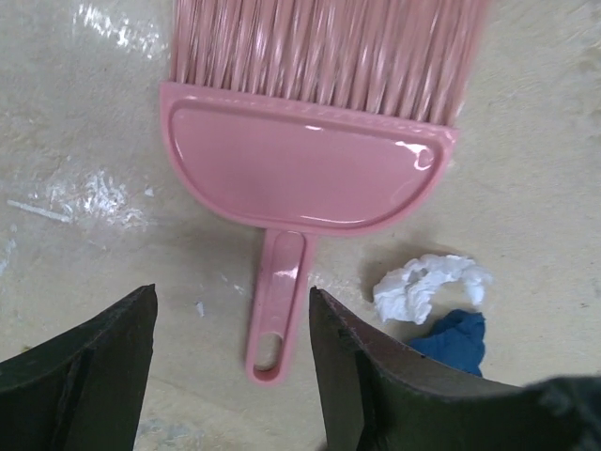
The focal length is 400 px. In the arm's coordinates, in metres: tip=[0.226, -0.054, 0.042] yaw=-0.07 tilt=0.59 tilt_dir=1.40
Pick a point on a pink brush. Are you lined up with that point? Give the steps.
Pink brush: pixel (307, 160)
Going straight down, the gripper lands at: (230, 262)
Error right in the picture ~ 0.033 m
Error up in the picture ~ 0.046 m
Picture right, in the arm's axes = (cos(yaw), sin(yaw)) = (cos(-0.07), sin(-0.07)) = (0.998, -0.070)
Picture up, in the arm's axes = (-sin(yaw), cos(yaw)) = (0.070, 0.998)
Move = error right * picture right + error up * picture up = 0.033 * (0.998, -0.070) + 0.046 * (0.070, 0.998) = (0.036, 0.044) m
Target = tip + move = (0.226, -0.054) + (0.036, 0.044) = (0.262, -0.010) m
Distance to move = sqrt(0.036**2 + 0.044**2) = 0.057 m
Lined up (within 0.02 m)? 0.057 >= 0.02, so no
